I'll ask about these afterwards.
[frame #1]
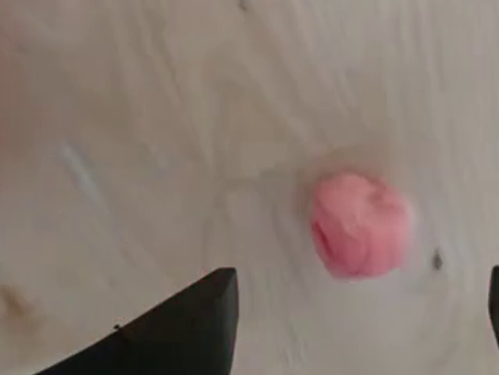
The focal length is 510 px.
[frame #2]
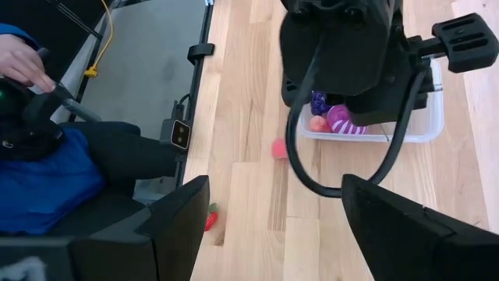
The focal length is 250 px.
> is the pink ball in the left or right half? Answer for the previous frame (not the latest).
Right
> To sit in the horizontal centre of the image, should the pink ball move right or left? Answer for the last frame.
Left
